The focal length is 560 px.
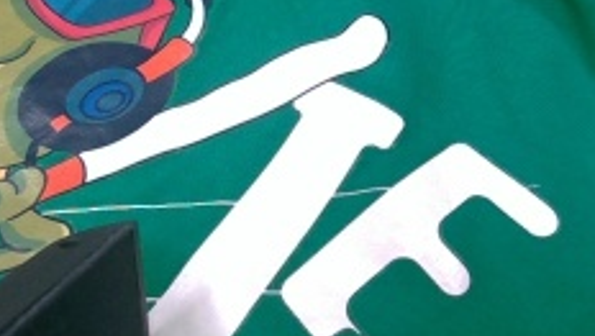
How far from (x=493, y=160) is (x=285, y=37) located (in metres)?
0.048

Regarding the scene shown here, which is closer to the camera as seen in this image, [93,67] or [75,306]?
[75,306]

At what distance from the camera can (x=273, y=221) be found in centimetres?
9.1

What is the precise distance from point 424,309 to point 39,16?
0.114 m

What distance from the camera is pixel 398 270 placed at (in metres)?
0.085

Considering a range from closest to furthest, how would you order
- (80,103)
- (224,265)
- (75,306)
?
1. (75,306)
2. (224,265)
3. (80,103)

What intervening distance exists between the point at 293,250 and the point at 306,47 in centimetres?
4.3

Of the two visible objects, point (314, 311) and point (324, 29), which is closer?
point (314, 311)

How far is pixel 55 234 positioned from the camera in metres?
0.096

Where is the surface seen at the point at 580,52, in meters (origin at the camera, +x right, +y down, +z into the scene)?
(0.054, -0.022, 0.103)

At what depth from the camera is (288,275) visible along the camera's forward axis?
0.086 meters

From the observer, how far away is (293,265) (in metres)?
0.087

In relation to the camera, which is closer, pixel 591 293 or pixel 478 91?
pixel 591 293

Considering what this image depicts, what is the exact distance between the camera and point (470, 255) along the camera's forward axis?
8.5 centimetres

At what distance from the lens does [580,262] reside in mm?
82

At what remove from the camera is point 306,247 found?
0.290ft

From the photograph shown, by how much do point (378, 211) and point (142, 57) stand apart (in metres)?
0.057

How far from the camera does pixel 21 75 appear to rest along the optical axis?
0.119 m

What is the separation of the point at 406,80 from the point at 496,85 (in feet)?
0.055

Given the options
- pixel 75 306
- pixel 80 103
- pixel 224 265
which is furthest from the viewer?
pixel 80 103

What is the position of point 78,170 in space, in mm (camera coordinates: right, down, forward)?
(-38, 1, 102)

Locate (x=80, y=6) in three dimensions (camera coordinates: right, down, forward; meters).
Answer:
(-0.051, -0.038, 0.140)
